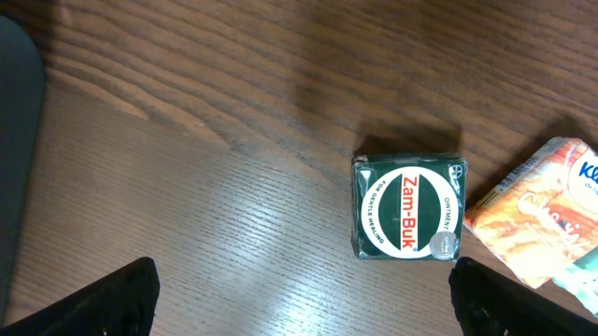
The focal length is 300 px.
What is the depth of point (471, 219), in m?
0.181
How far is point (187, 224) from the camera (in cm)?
22.1
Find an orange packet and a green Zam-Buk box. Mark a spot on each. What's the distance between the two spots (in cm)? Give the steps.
Orange packet: at (533, 220), depth ≈ 16.6 cm
Green Zam-Buk box: at (407, 186), depth ≈ 17.2 cm
Offset in the image plane ≈ 7.1 cm
Depth offset = 17.2 - 16.6 = 0.6 cm
Straight-line distance = √(offset in the image plane² + depth offset²) = √(7.1² + 0.6²) = 7.1 cm
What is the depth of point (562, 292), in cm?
19.9
